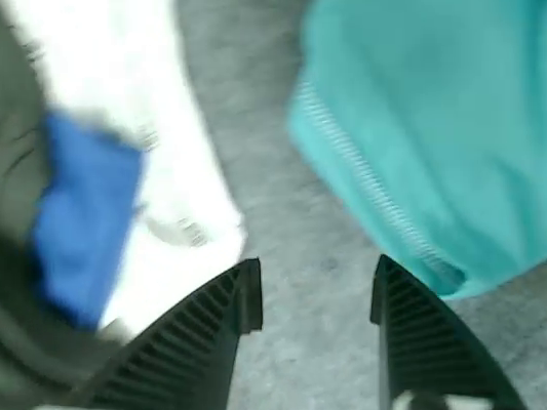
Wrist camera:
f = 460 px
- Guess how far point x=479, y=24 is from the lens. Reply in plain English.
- Relative to the camera, point x=479, y=24 sits at a depth of 0.175 m.
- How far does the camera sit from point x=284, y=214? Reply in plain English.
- Judging by eye, point x=284, y=214 is 0.212 m from the camera.
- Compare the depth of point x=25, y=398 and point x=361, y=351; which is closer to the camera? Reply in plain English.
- Between point x=25, y=398 and point x=361, y=351, the one closer to the camera is point x=25, y=398.
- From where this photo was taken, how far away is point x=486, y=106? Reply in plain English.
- In this image, the depth of point x=486, y=106 is roughly 0.188 m.
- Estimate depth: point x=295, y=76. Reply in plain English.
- Along the camera's viewing axis, point x=295, y=76 is 0.195 m out.
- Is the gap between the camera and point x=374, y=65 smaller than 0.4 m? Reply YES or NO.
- YES
